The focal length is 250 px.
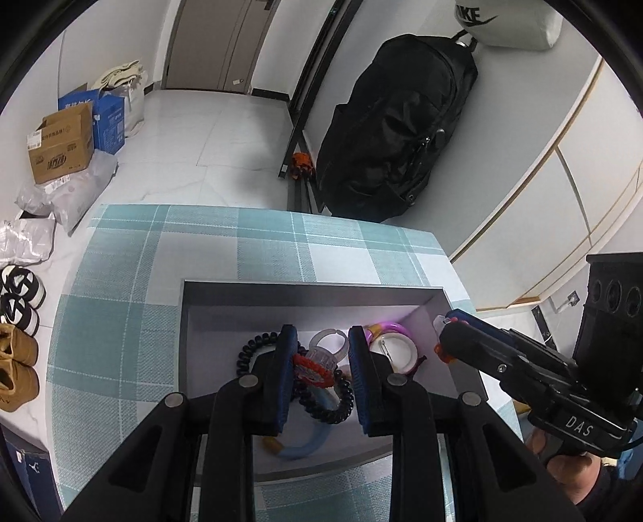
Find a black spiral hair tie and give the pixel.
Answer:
[249,347]

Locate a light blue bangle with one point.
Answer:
(305, 446)

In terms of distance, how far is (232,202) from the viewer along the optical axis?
2.846ft

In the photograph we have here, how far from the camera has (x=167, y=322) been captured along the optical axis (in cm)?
14.9

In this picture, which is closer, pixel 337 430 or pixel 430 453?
pixel 430 453

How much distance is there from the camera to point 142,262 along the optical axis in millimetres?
165

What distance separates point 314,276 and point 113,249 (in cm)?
18.8

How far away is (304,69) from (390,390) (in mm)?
2210

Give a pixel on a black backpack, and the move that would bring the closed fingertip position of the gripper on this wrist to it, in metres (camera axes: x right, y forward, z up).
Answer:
(394, 128), offset (0.122, 0.216, 0.275)

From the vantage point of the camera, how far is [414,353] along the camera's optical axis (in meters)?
0.184

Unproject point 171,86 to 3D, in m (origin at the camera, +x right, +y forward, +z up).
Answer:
(-1.341, 1.431, 1.688)

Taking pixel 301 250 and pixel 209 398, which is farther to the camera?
pixel 301 250

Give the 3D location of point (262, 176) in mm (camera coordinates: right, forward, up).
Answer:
(-260, 1026, 436)

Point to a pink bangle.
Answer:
(392, 326)

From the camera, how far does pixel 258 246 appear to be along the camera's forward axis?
0.731ft

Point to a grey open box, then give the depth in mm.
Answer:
(314, 289), 141 mm

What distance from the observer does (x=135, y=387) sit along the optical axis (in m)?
0.113

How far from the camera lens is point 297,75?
5.571 ft

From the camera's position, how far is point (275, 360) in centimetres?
8.9

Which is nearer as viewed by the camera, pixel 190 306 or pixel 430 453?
pixel 430 453

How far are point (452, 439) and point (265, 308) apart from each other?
0.397 ft

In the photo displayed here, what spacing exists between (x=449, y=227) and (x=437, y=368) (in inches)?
12.98
